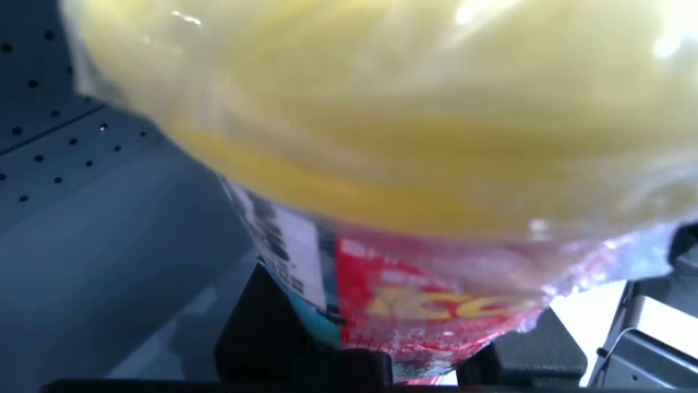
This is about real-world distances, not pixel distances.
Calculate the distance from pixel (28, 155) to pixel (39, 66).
2.5 inches
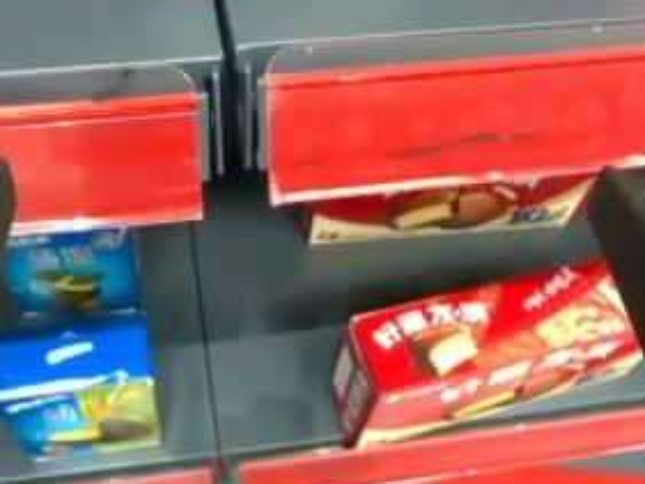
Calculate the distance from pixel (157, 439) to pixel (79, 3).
16.3 inches
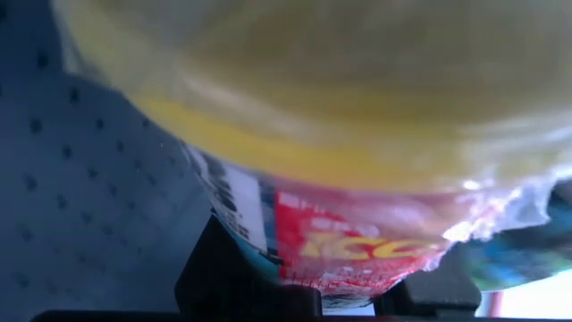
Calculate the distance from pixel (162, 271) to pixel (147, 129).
5.9 inches
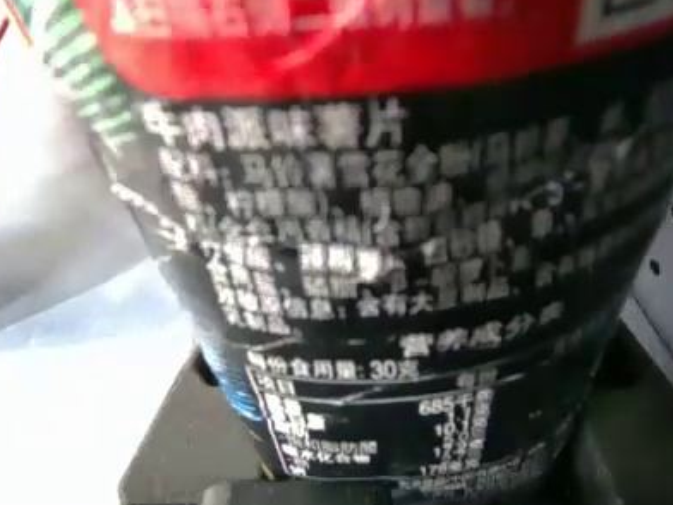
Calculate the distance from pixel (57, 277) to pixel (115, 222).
1.4 inches
